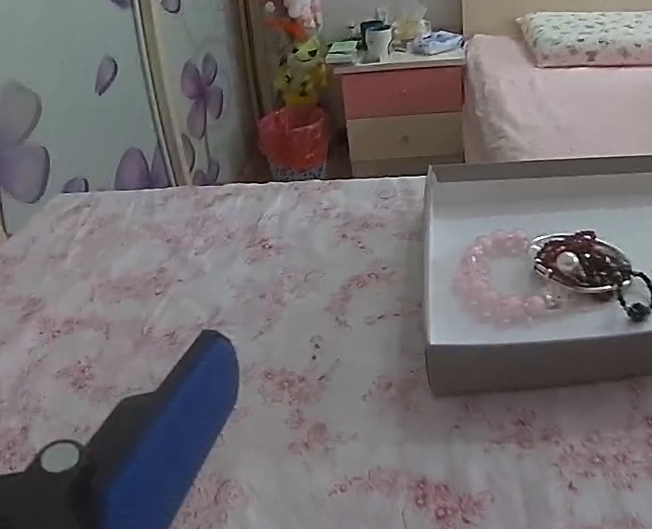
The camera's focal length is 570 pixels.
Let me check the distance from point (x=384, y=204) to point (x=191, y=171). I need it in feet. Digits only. 5
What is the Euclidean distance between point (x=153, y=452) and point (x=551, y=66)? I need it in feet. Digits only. 6
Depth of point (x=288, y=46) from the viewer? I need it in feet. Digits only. 7
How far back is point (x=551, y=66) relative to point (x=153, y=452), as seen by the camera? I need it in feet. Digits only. 5
